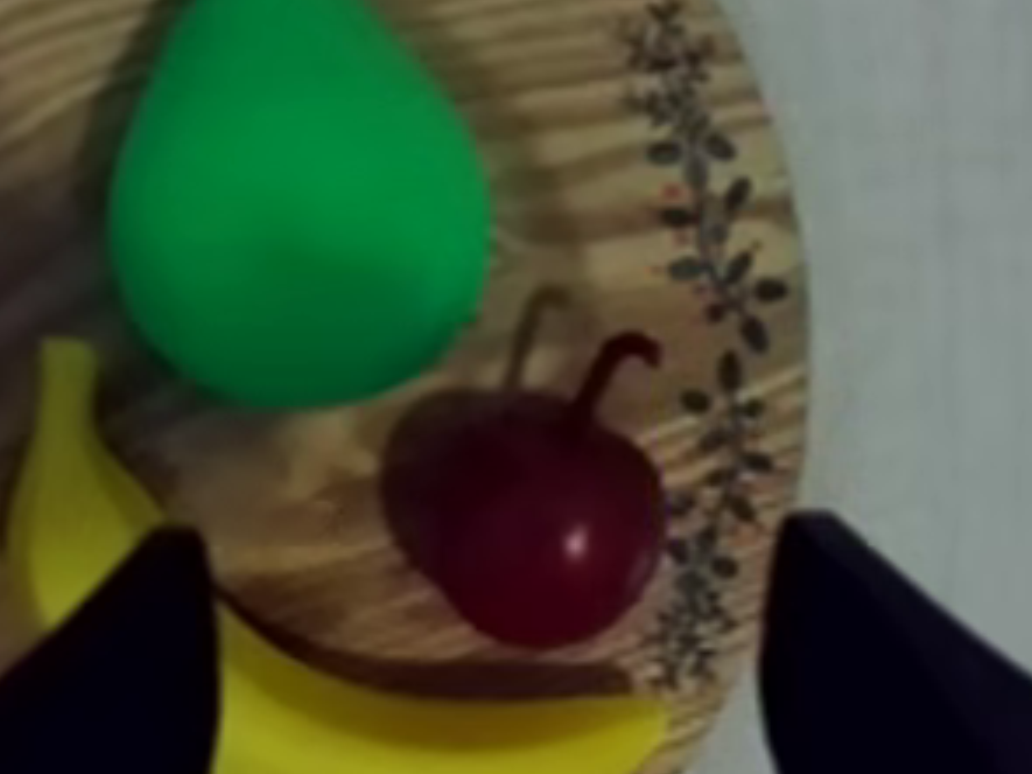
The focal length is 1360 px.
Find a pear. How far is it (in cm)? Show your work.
Location: (299, 211)
Edges: (234, 401), (375, 17)
Apparent size = √((375 − 234)² + (401 − 17)²) = 409 px
Real size ≈ 7.5 cm
Depth = focal length × real size / apparent size = 1360 × 7.5 / 409 = 24.9 cm
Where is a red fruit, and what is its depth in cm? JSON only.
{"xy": [529, 509], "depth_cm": 27.1}
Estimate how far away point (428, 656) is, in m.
0.31
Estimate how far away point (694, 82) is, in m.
0.30
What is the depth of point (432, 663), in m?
0.31
